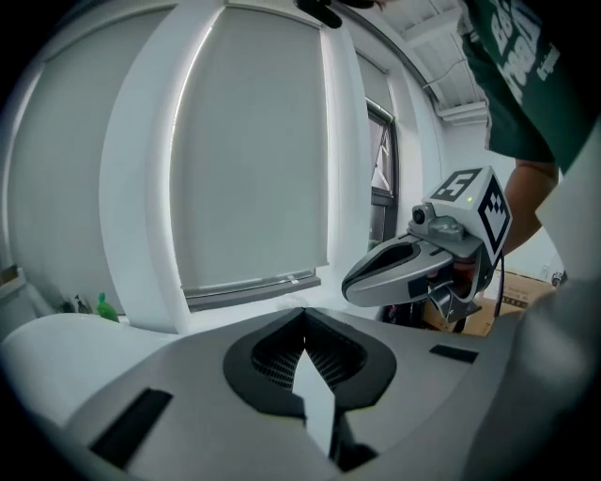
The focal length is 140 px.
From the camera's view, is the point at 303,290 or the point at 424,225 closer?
the point at 424,225

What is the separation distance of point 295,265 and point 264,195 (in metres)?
0.359

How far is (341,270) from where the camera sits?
725 mm

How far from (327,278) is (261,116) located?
3.025 ft

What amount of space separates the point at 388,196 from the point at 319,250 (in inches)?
34.01

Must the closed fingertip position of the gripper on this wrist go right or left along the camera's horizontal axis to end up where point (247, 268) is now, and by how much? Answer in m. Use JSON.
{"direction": "left", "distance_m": 0.245}

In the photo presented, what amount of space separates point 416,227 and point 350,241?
50.9 cm

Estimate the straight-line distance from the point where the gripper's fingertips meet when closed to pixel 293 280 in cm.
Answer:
80.8

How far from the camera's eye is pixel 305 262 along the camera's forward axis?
721 mm

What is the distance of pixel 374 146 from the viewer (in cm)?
112.4

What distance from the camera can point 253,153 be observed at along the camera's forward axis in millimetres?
528

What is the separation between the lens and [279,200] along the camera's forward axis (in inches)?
24.00

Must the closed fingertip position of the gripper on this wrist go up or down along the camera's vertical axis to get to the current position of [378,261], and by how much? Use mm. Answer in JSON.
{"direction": "up", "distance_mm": 27}

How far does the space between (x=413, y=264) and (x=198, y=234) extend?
0.638m

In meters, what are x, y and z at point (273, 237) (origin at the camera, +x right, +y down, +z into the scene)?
(-0.125, -0.018, 0.623)

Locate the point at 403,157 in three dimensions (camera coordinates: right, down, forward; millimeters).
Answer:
(908, -753, 1002)

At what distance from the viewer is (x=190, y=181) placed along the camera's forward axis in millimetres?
446

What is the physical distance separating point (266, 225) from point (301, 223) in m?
0.172

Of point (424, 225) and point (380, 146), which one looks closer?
point (424, 225)

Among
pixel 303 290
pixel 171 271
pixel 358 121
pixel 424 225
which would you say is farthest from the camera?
pixel 303 290

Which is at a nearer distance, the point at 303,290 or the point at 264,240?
the point at 264,240

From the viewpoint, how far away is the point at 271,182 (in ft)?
1.916

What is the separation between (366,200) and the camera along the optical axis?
0.599m

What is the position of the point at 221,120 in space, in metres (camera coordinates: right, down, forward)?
(-0.337, -0.505, 0.439)

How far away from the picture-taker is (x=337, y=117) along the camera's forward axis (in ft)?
1.893

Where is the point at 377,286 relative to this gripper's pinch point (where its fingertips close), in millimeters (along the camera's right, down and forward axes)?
(69, -8, 21)

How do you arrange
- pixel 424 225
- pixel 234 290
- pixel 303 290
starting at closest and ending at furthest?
pixel 424 225, pixel 234 290, pixel 303 290
